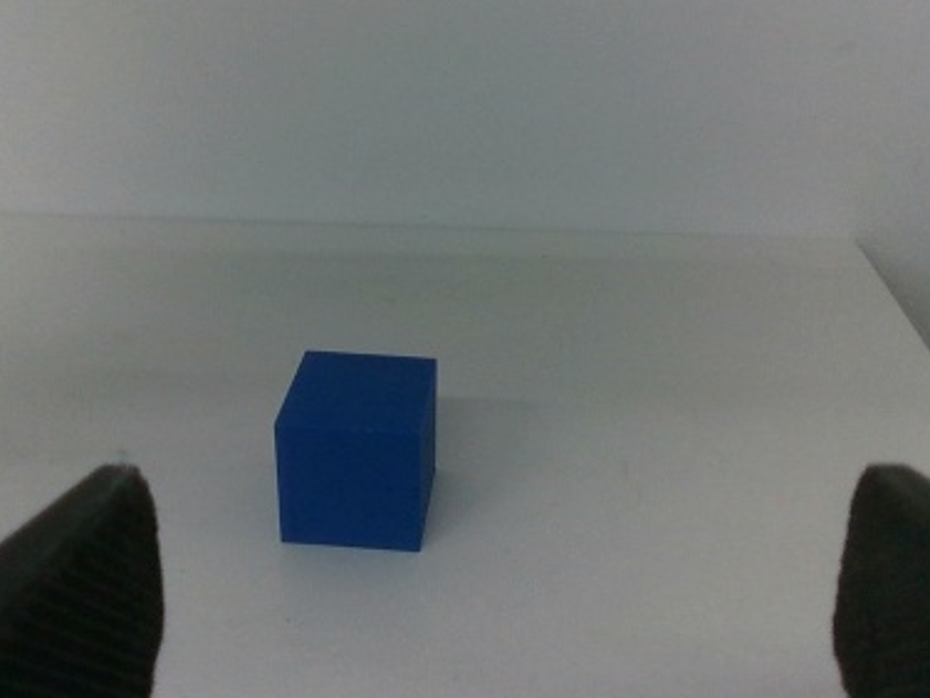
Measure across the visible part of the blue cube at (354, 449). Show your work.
Real size ≈ 6.8 cm
Opposite edges: (349, 545), (360, 355)
Size in the image = sqrt((360 - 349)^2 + (545 - 355)^2) = 190 px
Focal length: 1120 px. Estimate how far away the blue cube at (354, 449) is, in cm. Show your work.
Depth = focal length * real size / size in the image = 1120 * 6.8 / 190 = 40.1 cm
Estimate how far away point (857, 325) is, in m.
0.557
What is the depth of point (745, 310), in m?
0.570
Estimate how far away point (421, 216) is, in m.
0.661
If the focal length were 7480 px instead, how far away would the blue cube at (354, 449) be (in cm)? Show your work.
Depth = focal length * real size / size in the image = 7480 * 6.8 / 190 = 267.7 cm
